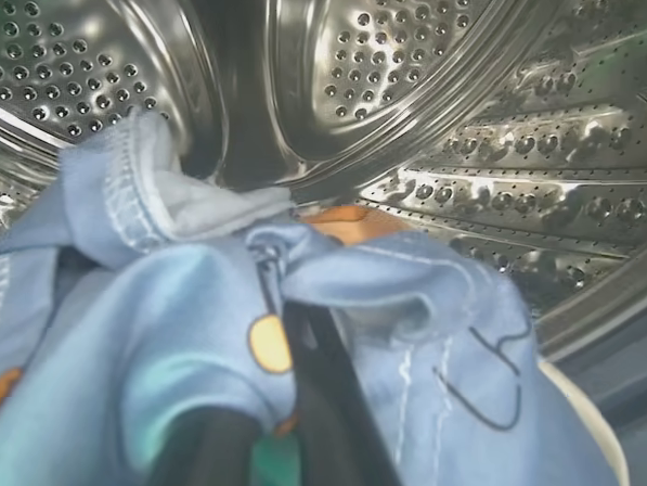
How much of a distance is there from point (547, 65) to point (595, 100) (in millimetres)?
39

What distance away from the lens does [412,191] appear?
373mm

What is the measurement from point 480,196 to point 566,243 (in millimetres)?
64

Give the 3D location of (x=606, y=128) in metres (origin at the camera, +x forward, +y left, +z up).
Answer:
(0.297, -0.157, 0.064)

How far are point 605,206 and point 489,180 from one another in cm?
7.2

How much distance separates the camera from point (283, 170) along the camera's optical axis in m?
0.38

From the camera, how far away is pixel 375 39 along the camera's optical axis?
1.122 ft

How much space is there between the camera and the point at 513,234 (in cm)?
32.1

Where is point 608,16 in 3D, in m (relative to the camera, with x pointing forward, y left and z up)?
(0.293, -0.161, 0.127)

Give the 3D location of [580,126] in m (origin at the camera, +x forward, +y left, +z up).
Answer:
(0.308, -0.148, 0.068)

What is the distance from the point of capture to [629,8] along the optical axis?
28.4 centimetres

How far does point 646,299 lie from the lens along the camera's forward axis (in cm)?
17.3

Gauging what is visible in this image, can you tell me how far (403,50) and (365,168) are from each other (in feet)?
0.29

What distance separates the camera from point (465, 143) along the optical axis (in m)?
0.36

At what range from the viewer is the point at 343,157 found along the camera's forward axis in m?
0.39

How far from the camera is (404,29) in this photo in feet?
1.11
